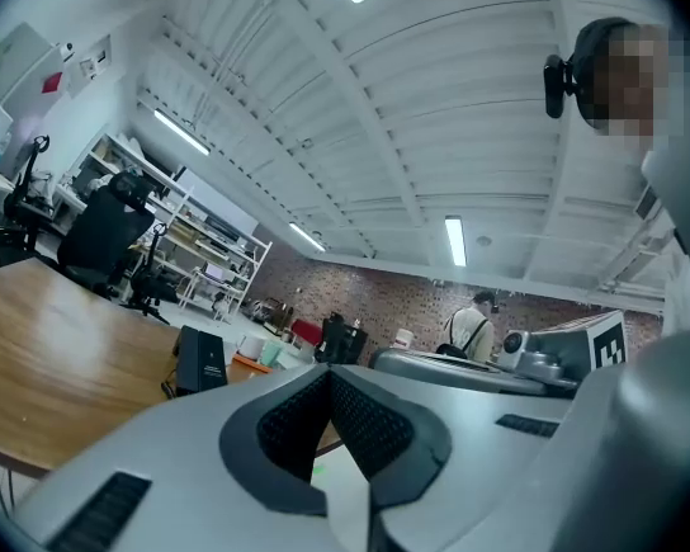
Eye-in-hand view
Judge whether pixel <382, 330> lies more than 2.4 metres away from the camera.

Yes

Depth of pixel <461, 277> from the viewer? Answer in a sentence.

Looking through the camera, pixel <461, 277> is about 3.14 metres away.

What's the distance from my viewpoint to pixel <253, 171>? Answer in a sentence.

Pixel <253, 171> is at a depth of 3.10 metres.

Length of the straight line joining pixel <382, 330> and pixel <449, 295>? Answer in a sentence.

From pixel <382, 330> to pixel <449, 295> it is 1.36 metres.

